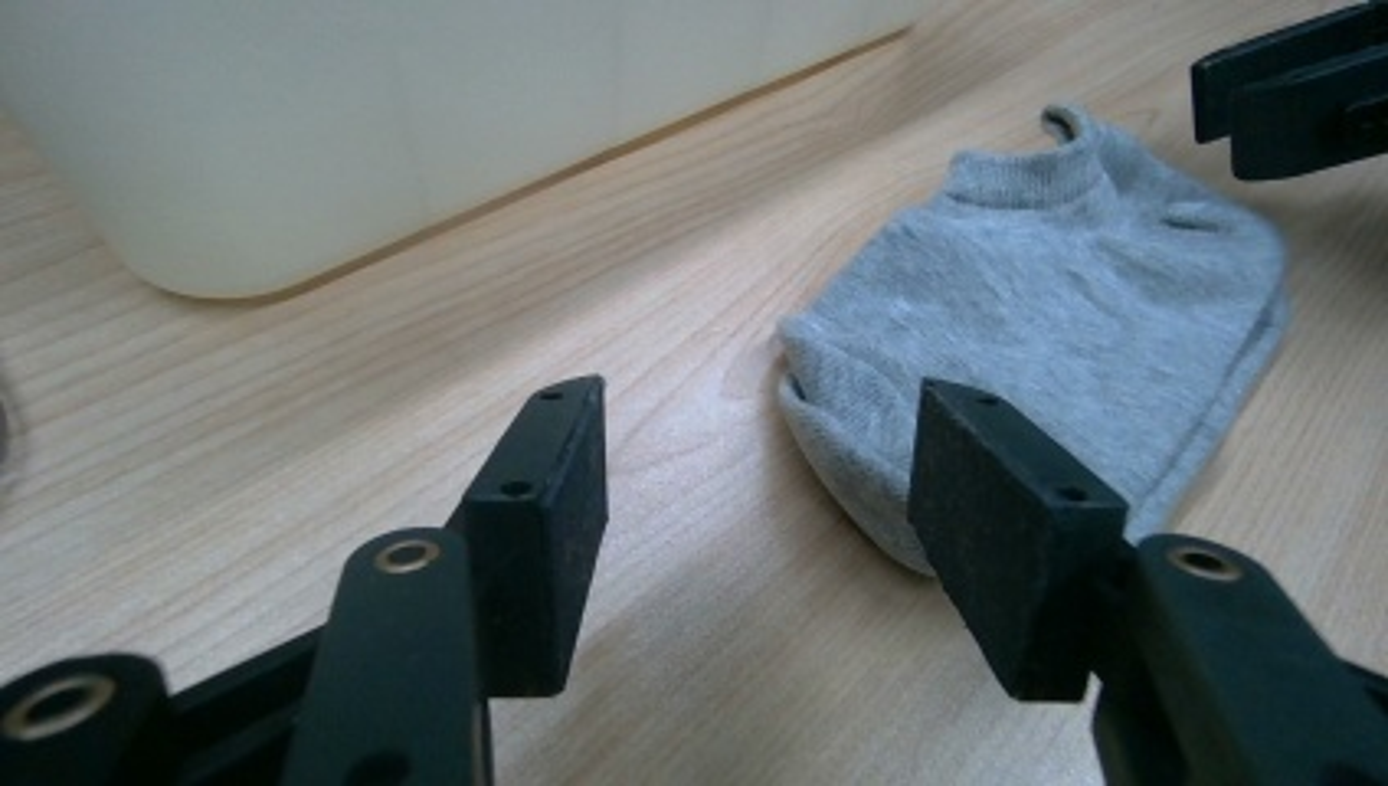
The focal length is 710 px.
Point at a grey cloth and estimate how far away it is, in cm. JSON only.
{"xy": [1068, 286], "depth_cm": 16.8}
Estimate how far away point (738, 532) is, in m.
0.13
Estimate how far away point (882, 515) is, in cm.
12.1
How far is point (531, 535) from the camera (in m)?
0.07
